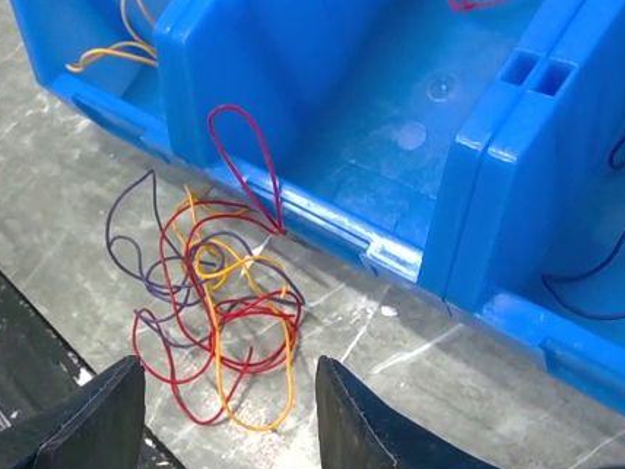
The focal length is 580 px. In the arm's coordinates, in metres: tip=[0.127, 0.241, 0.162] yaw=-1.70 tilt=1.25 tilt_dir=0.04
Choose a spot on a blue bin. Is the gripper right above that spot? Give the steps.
Blue bin: pixel (370, 123)
Spot straight below the gripper: (381, 432)
Error right in the picture ≈ 0.007 m
Error up in the picture ≈ 0.172 m
Picture right, in the arm's axes = (cos(yaw), sin(yaw)) = (cos(-1.70), sin(-1.70)) = (-0.129, -0.992)
Picture up, in the arm's axes = (-sin(yaw), cos(yaw)) = (0.992, -0.129)
Move = error right × picture right + error up × picture up = 0.007 × (-0.129, -0.992) + 0.172 × (0.992, -0.129) = (0.170, -0.029) m
Goal = tip + move = (0.127, 0.241) + (0.170, -0.029) = (0.297, 0.212) m
Distance to move = √(0.170² + (-0.029)²) = 0.172 m
Lined up (within 0.02 m)? 0.172 ≥ 0.02, so no
